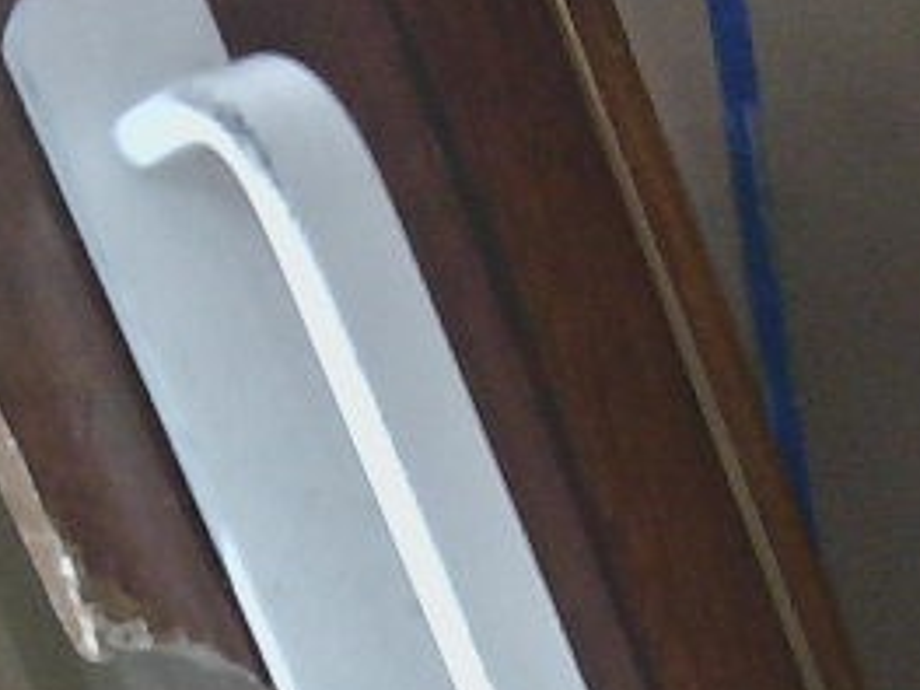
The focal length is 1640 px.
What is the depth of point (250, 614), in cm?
20.6
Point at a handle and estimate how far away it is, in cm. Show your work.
Position in the image: (222, 180)
Endpoints: (279, 689), (540, 577)
Apparent size = √((540 - 279)² + (689 - 577)²) = 284 px
Real size ≈ 3.5 cm
Depth = focal length · real size / apparent size = 1640 · 3.5 / 284 = 20.2 cm
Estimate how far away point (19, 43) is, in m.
0.197
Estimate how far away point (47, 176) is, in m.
0.203
